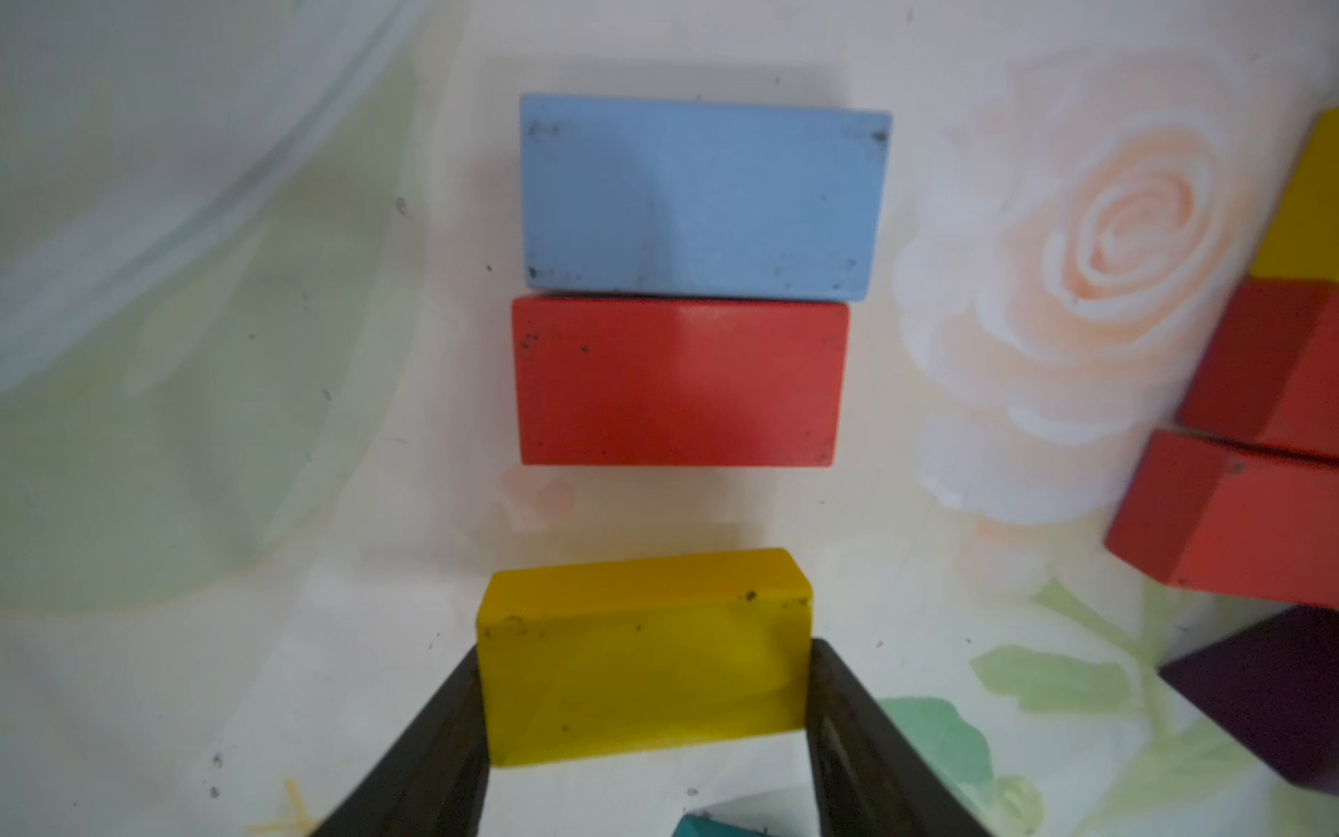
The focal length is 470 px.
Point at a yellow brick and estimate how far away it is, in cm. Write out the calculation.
Position in the image: (657, 652)
Endpoints: (480, 671), (810, 639)
Size in pixels = √((810 − 480)² + (671 − 639)²) = 332 px
Actual size ≈ 6.1 cm
Depth = focal length × actual size / size in pixels = 470 × 6.1 / 332 = 8.6 cm
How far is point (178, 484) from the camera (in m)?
0.105
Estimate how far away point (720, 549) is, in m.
0.112
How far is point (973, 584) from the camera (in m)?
0.117
